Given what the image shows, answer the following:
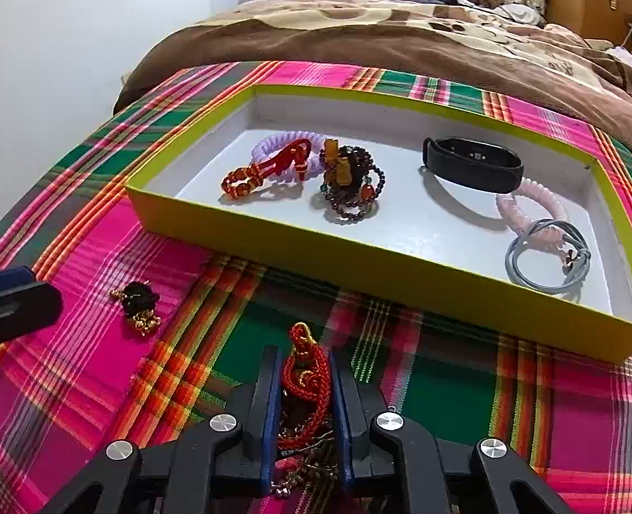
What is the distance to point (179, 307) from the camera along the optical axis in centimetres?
14.9

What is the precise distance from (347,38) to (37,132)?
1.199 meters

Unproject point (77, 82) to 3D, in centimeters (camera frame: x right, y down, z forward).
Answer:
(-100.1, -76.1, 103.8)

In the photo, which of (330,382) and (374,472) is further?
(330,382)

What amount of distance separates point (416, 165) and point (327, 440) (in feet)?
0.576

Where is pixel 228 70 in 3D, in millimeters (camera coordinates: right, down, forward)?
(-110, -241, 380)

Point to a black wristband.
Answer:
[472, 164]

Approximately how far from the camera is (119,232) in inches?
7.35

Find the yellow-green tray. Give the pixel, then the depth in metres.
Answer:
(392,282), 0.136 metres

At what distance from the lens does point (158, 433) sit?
0.110 metres

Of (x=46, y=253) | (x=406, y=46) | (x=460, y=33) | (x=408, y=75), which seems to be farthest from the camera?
(x=460, y=33)

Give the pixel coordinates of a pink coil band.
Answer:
(533, 208)

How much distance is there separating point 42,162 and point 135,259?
135.6cm

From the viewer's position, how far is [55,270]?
0.551ft

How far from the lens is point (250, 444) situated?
0.230 feet

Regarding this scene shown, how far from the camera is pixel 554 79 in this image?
1.921 ft

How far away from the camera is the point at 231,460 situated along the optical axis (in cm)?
6.6

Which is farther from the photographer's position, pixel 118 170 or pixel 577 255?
pixel 118 170

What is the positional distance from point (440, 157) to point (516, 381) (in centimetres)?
13.0

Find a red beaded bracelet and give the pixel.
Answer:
[260,172]

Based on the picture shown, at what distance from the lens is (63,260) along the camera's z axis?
173mm

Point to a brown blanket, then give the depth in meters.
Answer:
[387, 34], 0.676 meters

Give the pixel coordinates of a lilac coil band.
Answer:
(277, 147)
